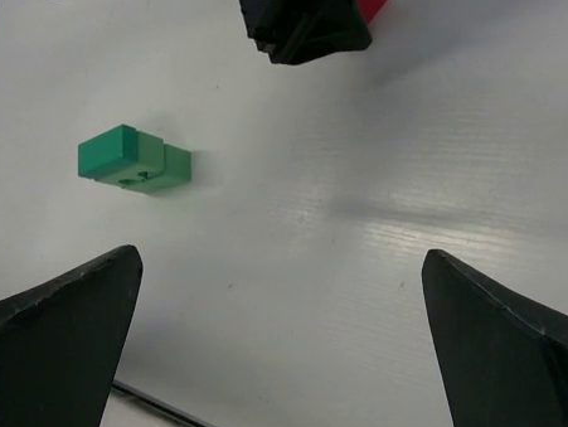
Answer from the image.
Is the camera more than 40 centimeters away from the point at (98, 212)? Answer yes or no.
Yes
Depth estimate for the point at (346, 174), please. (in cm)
35.7 centimeters
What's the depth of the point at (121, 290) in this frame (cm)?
13.7 centimeters
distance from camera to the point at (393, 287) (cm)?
32.7 centimeters
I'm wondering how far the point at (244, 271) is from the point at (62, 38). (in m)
0.414 meters
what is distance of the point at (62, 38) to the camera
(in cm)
60.7 centimeters
